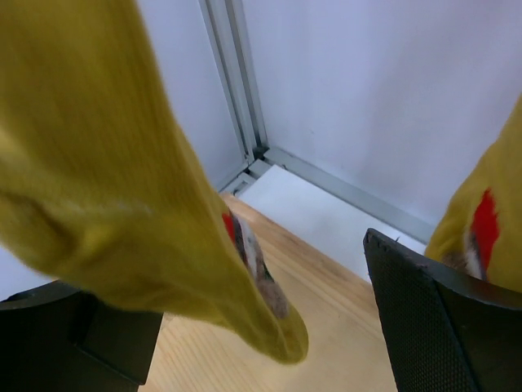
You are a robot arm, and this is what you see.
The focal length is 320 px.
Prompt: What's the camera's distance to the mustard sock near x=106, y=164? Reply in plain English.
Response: Close to 6.1 cm.

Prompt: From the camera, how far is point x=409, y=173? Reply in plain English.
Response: Depth: 30.3 cm.

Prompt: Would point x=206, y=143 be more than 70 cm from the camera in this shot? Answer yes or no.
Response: no

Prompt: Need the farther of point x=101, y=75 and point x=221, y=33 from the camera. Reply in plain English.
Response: point x=221, y=33

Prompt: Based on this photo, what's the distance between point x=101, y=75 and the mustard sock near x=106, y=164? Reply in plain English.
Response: My estimate is 1.6 cm.

